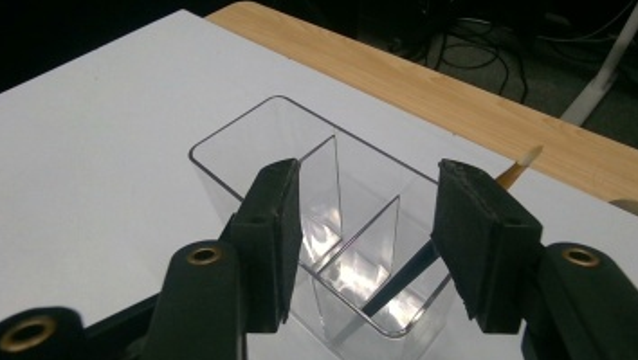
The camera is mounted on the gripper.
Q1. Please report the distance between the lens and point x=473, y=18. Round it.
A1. 1.80m.

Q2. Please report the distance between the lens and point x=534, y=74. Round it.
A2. 1.51m.

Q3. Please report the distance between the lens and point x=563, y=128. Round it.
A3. 0.35m.

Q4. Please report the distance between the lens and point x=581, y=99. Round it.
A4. 1.35m.

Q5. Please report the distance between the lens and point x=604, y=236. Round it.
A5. 0.25m.

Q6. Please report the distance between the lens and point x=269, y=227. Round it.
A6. 0.08m.

